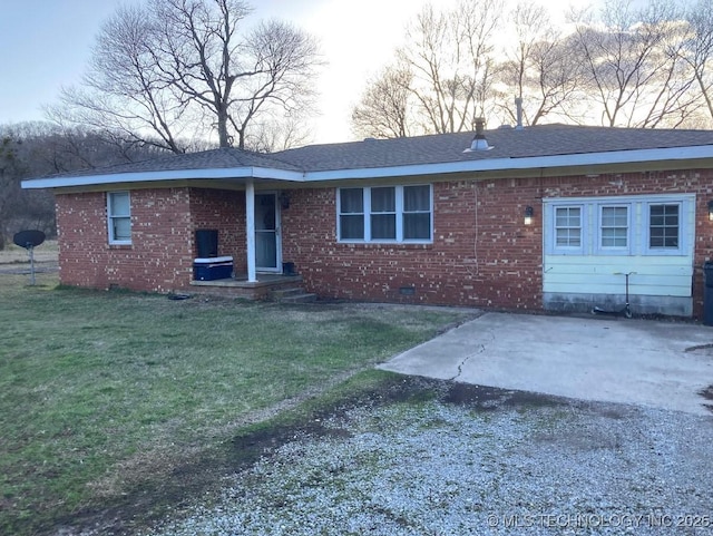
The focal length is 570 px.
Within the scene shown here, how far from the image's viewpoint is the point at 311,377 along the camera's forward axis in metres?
5.82

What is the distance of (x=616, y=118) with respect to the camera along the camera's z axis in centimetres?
2916

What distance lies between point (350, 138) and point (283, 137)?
18.7 ft

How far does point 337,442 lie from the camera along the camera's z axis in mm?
4078

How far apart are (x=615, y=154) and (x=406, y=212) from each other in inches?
156

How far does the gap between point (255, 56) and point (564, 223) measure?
29535mm

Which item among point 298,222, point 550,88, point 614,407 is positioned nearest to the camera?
point 614,407

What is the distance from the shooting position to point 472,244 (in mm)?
10766

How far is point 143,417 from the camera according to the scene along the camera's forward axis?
4645 mm

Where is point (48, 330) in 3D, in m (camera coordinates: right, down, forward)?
(-4.62, 0.94, 8.61)

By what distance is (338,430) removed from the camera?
4.33m

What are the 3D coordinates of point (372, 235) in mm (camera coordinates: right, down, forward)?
(333, -665, 11820)

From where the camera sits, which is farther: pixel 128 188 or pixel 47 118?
pixel 47 118

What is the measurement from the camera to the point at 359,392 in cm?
529

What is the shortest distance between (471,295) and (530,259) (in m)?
1.31

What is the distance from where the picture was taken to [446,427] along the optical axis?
14.4 feet

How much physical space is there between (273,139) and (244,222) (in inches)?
1065

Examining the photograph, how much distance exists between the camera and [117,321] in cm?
936

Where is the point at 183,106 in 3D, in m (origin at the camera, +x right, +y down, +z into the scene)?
(-10.08, -9.40, 33.41)

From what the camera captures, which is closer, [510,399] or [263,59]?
[510,399]

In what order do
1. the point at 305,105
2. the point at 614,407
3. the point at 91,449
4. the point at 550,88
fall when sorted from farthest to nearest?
the point at 305,105, the point at 550,88, the point at 614,407, the point at 91,449

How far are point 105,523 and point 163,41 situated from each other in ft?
114

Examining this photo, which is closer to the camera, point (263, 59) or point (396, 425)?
point (396, 425)
